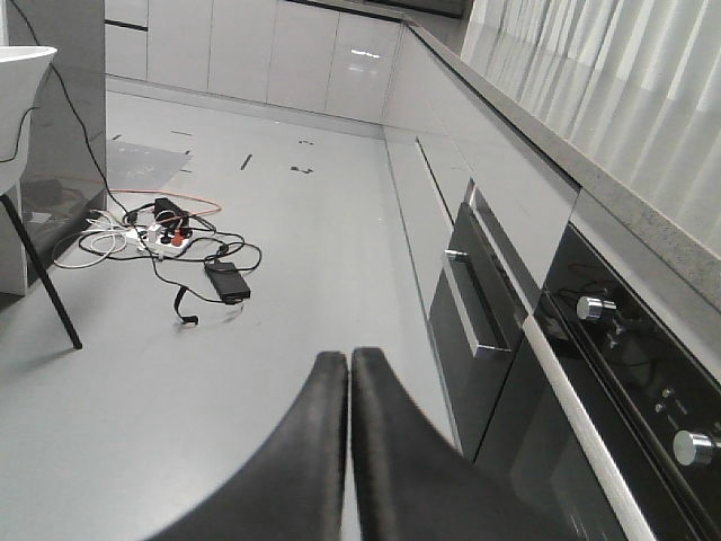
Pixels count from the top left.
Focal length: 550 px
Q1. From the viewpoint of this shot, is the bar handle seen at [463, 304] under 0.7 m away?
A1. No.

Q2. Distance, the bar handle seen at [463, 304] to the point at [241, 457]? Measure in m.
A2. Looks like 0.61 m.

Q3. What's the distance to the point at [267, 71] from the camera position? Measure in m.
A3. Close to 3.74 m.

Q4. how far apart the point at [161, 304] and the point at [112, 419]
Measure in m.
A4. I get 0.48 m.

Q5. How far are the point at [352, 26] and the point at [85, 358] from each other? Measure in m.
A5. About 2.82 m apart.

Q6. Compared with the point at [704, 318], is the point at [352, 26] closer to the camera?
A6. No.

Q7. Checking: how far is the point at [161, 304] from my camera right now? Measure in m.
A7. I'd estimate 1.72 m.

